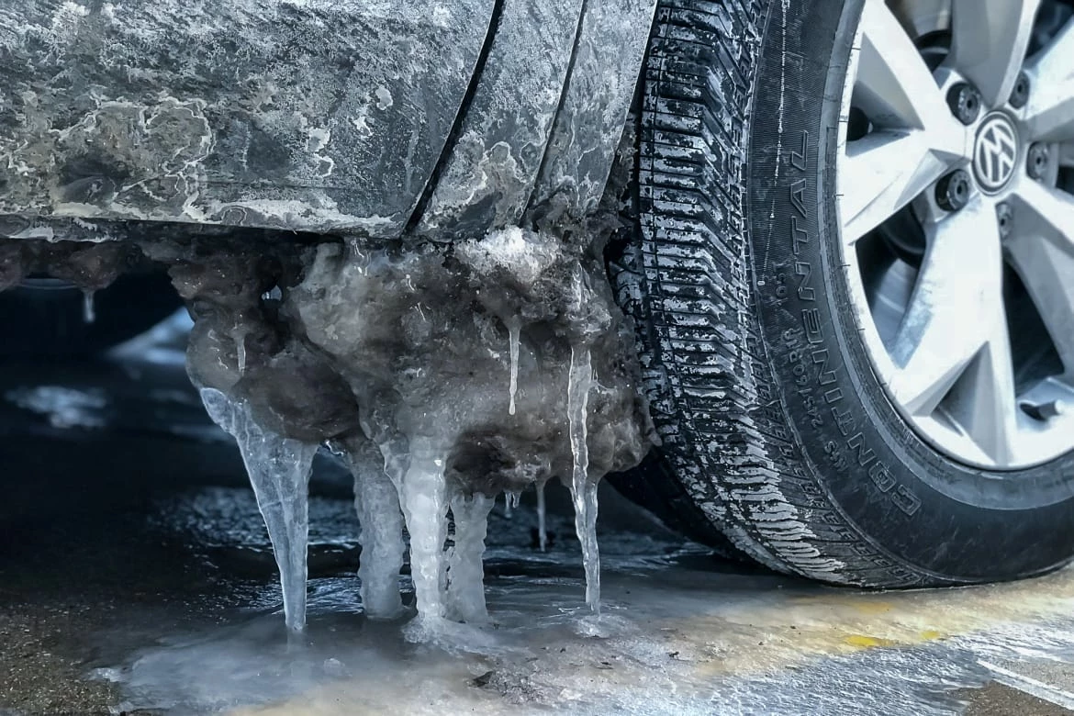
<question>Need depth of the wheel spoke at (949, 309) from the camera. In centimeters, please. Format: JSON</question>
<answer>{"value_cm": 138.3}</answer>
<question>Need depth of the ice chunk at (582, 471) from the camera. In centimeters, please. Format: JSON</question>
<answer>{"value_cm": 121.3}</answer>
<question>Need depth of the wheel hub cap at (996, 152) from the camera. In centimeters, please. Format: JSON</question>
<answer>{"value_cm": 141.7}</answer>
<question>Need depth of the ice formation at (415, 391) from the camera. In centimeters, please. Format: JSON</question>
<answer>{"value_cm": 114.7}</answer>
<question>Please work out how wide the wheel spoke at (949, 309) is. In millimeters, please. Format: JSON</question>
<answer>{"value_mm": 76}</answer>
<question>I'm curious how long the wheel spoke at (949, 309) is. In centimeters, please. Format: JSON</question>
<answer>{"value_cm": 18.1}</answer>
